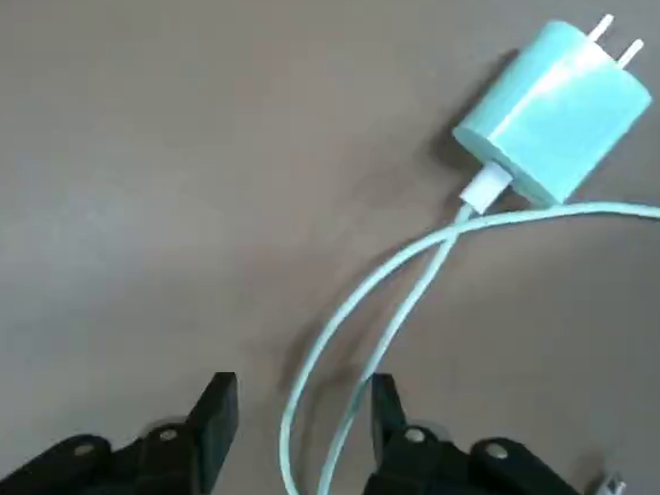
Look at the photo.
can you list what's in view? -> there's a pale blue-green charger plug, a matching cable and two black gripper fingers.
How far from the camera would you say the surface at (370, 484) is? [cm] Leave out the unit. -> 8.1
How far is the surface at (55, 267) to the charger at (557, 110)? [cm] Leave out the unit. -> 19.3
Camera distance of the charger at (557, 110)? [cm] Leave out the unit. -> 13.8
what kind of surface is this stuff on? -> a plain, smooth grey-brown surface
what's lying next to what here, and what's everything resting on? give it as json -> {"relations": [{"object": "charger plug", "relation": "plugged into", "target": "cable"}, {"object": "charger plug", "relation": "on", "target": "grey-brown surface"}, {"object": "cable", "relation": "on", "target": "grey-brown surface"}]}
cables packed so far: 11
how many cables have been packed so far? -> 11 cables
